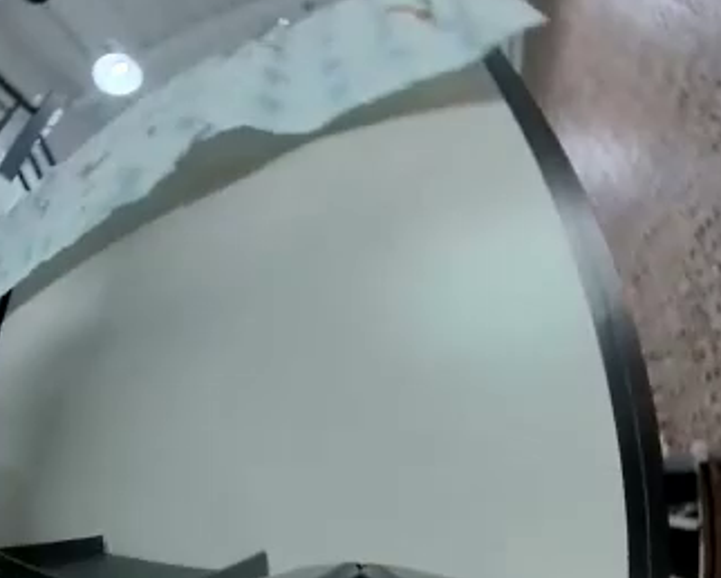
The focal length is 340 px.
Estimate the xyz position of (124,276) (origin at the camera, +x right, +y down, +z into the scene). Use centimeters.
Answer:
(-26.1, -2.7, 34.3)

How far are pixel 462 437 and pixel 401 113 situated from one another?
291 mm

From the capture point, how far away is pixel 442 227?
0.244m

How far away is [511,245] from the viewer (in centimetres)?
22.2

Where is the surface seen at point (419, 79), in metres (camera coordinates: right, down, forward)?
(0.053, -0.197, 0.308)

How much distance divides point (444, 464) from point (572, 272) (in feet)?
0.479

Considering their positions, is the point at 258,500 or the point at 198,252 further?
the point at 198,252

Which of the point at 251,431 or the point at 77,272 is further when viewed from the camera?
the point at 77,272

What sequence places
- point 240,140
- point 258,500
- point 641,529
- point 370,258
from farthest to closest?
point 240,140
point 370,258
point 258,500
point 641,529

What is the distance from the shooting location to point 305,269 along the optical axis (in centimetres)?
26.1

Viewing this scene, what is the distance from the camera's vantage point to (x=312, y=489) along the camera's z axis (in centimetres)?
17.9

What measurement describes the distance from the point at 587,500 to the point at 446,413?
0.308 feet

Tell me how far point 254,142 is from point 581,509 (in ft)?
1.367

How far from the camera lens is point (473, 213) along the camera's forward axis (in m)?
0.242

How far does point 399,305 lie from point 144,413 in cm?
23.1

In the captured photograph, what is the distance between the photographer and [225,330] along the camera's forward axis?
0.258 meters

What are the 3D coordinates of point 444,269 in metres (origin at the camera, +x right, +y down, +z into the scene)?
(0.056, -0.014, 0.227)

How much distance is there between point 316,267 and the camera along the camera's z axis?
25.9cm

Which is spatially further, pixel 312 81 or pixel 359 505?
pixel 312 81

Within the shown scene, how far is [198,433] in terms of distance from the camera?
22.2 centimetres

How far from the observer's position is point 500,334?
195mm

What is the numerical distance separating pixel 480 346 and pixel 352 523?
0.431 feet

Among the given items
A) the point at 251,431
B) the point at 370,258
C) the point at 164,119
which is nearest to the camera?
the point at 251,431
